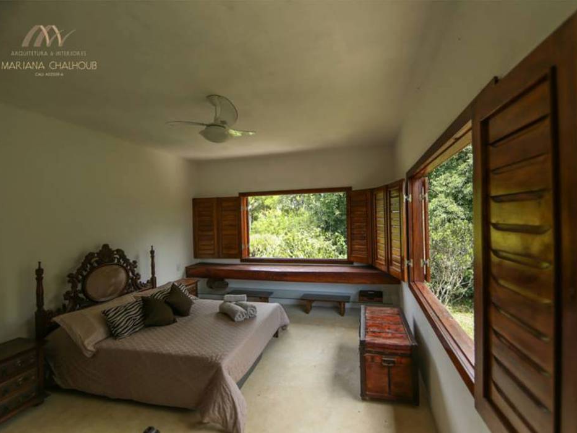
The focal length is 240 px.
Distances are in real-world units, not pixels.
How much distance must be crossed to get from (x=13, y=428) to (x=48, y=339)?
2.04 feet

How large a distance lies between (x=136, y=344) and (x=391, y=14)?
9.90 ft

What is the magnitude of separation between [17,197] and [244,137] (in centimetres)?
229

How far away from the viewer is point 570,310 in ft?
1.52

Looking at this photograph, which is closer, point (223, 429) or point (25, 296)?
point (223, 429)

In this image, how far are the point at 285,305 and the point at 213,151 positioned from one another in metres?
2.89

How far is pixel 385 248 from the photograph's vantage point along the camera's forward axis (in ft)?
10.3

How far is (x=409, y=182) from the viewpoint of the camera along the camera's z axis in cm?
247

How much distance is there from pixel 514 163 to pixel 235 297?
119 inches

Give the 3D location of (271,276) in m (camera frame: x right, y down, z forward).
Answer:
(-0.27, 0.98, 3.99)

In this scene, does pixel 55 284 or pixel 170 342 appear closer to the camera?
pixel 170 342

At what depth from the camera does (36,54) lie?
1646 mm

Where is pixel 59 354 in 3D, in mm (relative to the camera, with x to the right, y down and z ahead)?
(-2050, 1246, 2290)

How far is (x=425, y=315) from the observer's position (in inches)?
74.3

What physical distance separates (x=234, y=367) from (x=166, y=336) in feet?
2.52

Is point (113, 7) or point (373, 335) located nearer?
point (113, 7)

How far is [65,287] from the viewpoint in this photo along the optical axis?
270 cm

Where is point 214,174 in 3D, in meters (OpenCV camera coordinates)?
(-1.41, -0.82, 4.75)

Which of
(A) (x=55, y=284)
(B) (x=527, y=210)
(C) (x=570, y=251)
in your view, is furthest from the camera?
(A) (x=55, y=284)

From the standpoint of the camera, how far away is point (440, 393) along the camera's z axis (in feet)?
5.21

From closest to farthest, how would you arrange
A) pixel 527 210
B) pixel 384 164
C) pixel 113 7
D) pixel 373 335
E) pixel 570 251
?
pixel 570 251
pixel 527 210
pixel 113 7
pixel 373 335
pixel 384 164

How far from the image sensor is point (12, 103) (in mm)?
2276

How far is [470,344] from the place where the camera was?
1.29 meters
